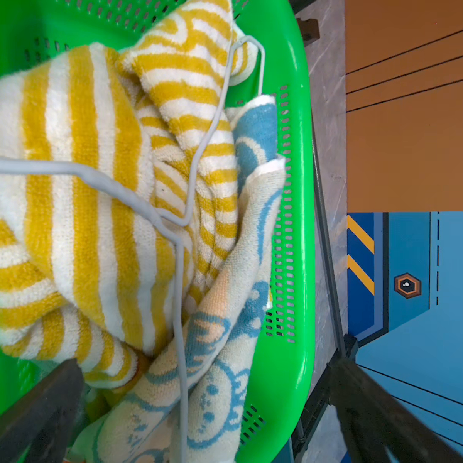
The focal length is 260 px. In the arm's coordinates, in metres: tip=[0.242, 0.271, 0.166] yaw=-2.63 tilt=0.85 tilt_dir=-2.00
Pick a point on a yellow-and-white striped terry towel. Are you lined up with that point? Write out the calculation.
Yellow-and-white striped terry towel: pixel (77, 261)
Going straight down, the gripper lands at: (138, 330)
Gap right in the image ≈ -0.036 m
Gap up in the image ≈ 0.038 m
Image right, in the arm's axes = (cos(yaw), sin(yaw)) = (cos(-2.63), sin(-2.63)) = (-0.872, -0.490)
Image up, in the arm's axes = (-sin(yaw), cos(yaw)) = (0.490, -0.872)
Move = gap right * image right + gap up * image up = -0.036 * (-0.872, -0.490) + 0.038 * (0.490, -0.872) = (0.050, -0.015) m
Target = tip + move = (0.242, 0.271) + (0.050, -0.015) = (0.292, 0.256) m
Length of the move = sqrt(0.050^2 + (-0.015)^2) = 0.052 m
Lined up (within 0.02 m)? 0.052 >= 0.02, so no
